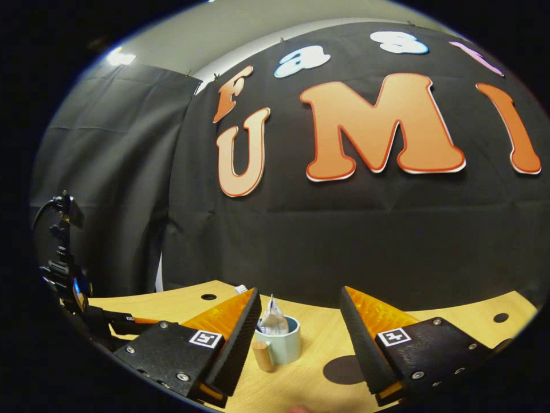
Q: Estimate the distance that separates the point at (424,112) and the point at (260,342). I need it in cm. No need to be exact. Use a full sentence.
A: From the point at (424,112) to the point at (260,342) it is 55 centimeters.
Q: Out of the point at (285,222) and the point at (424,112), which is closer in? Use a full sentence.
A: Of the two, the point at (285,222) and the point at (424,112), the one nearest the camera is the point at (424,112).
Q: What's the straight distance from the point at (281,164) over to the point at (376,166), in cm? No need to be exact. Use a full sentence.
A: The distance from the point at (281,164) to the point at (376,166) is 25 centimeters.
